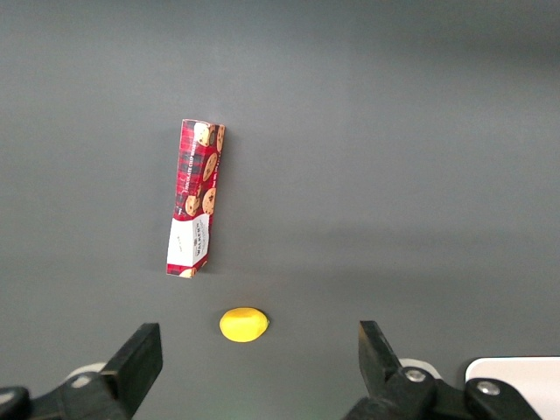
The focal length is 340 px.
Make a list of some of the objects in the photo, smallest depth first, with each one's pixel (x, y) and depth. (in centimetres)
red cookie box: [200, 142]; 46.2 cm
yellow lemon: [243, 324]; 56.2 cm

